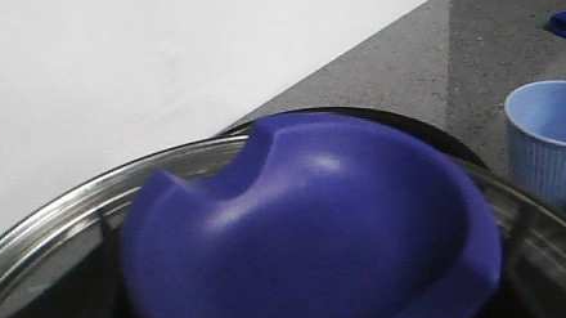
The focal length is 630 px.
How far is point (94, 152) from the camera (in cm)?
51.9
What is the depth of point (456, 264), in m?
0.086
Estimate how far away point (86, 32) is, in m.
0.484
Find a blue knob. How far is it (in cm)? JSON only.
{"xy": [310, 256], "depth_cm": 9.6}
